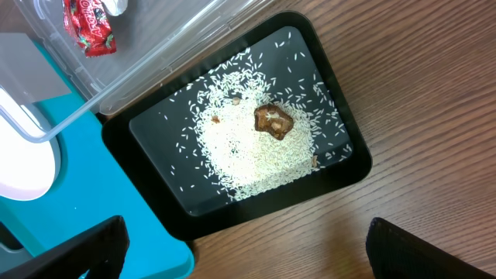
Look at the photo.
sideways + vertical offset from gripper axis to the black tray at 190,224 Left 3.2 in, down 7.5 in
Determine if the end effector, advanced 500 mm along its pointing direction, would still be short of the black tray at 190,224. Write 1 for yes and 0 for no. 0
